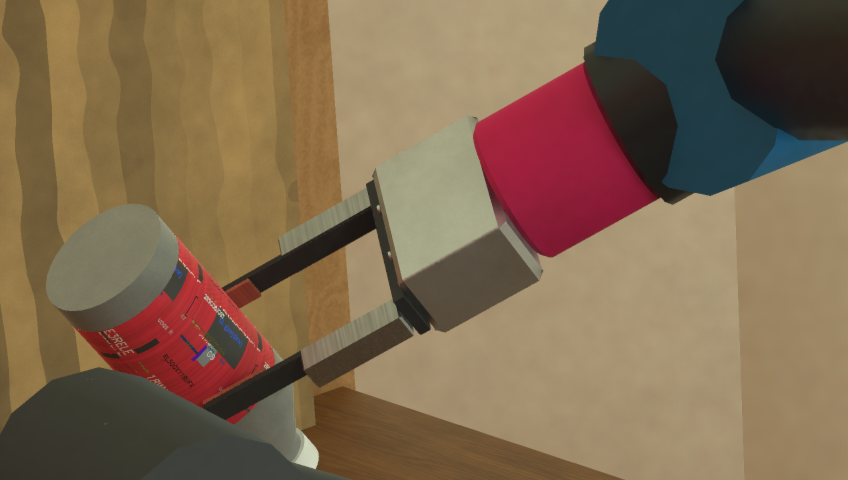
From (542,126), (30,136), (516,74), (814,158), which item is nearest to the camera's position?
(542,126)

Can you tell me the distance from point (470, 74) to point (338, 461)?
1747mm

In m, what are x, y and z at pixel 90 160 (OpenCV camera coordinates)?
(-0.213, -0.051, 2.077)

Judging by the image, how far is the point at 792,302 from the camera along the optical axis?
2.25 m

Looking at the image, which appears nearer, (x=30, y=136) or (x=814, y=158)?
(x=30, y=136)

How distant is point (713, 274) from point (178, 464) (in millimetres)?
3122

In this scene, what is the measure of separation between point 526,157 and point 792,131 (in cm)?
12.7

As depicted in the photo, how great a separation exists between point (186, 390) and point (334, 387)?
85.3cm

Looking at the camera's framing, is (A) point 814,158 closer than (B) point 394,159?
No

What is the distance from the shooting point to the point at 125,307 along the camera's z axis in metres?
1.43

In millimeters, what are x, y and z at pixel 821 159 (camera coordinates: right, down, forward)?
(269, -54, 2199)

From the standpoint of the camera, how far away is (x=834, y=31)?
1257 millimetres

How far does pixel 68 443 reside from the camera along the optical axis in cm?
82.2

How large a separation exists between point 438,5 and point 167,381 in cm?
243.8

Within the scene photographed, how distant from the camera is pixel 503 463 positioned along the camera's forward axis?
7.079ft

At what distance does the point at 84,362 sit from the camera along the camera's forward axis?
2104 mm

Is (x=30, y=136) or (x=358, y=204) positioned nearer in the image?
(x=358, y=204)

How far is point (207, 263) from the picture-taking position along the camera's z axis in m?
2.16

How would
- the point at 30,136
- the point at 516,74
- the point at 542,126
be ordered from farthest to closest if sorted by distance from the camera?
the point at 516,74 → the point at 30,136 → the point at 542,126

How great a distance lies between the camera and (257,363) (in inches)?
58.43

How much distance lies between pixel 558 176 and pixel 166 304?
183mm

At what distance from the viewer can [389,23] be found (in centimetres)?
389.3

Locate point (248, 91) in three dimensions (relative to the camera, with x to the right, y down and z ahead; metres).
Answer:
(-0.116, -0.098, 2.155)
